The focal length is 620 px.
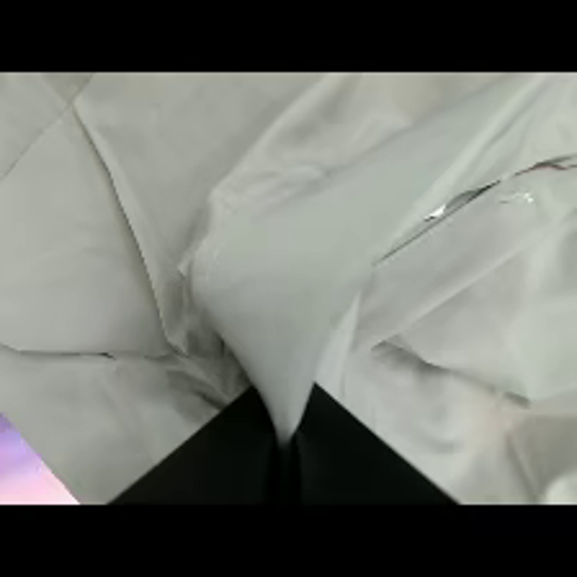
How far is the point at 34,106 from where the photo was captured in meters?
0.241

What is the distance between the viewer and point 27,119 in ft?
0.796
